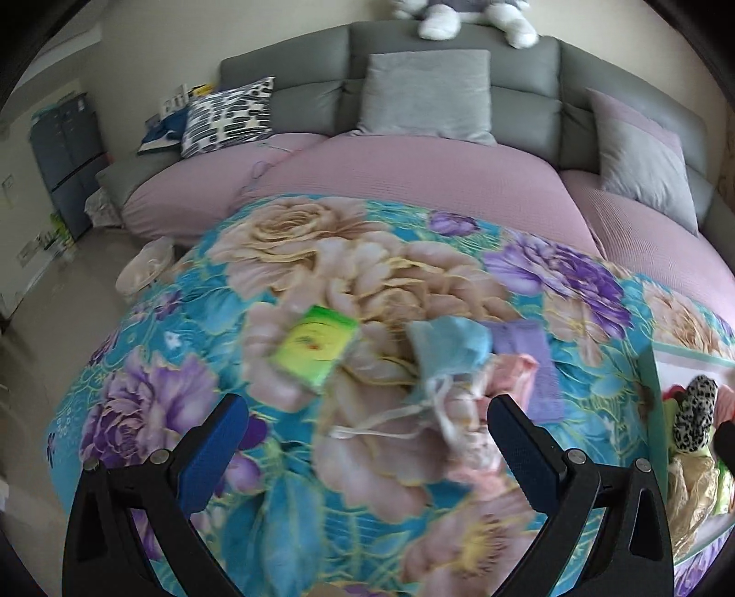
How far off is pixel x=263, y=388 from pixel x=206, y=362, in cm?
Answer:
7.0 cm.
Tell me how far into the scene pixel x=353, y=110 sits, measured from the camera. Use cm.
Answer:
82.1 cm.
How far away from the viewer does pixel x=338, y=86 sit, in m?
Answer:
0.809 m.
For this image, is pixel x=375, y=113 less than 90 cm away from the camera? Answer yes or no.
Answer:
Yes.
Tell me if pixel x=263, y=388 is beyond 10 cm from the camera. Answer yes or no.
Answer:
Yes.
